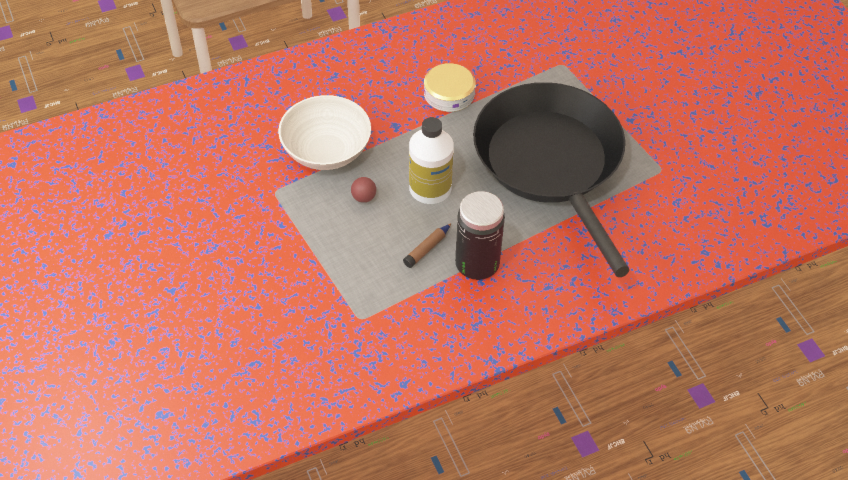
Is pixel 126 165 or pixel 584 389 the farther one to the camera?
pixel 584 389

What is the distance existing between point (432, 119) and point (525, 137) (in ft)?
0.751

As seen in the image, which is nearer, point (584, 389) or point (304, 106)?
point (304, 106)

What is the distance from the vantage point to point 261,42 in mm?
3217

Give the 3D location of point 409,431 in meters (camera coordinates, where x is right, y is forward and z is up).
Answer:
(-0.031, 2.512, -0.414)

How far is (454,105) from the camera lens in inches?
74.98

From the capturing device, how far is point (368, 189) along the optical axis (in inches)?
69.97

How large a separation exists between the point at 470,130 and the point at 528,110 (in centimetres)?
10.4

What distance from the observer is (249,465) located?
1540mm

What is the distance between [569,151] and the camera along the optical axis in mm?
1867

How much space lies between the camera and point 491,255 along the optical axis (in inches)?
65.85

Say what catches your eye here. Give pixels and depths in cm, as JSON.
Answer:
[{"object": "jar", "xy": [479, 235], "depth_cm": 162.6}, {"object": "can", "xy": [449, 87], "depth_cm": 190.6}]

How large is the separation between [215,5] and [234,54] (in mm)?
557

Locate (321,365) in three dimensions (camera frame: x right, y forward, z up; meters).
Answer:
(-0.144, 1.632, -0.176)

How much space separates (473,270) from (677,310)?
30.9 cm

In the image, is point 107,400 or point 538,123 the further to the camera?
point 538,123

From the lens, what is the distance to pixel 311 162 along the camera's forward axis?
1787 millimetres

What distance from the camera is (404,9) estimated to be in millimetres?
3302
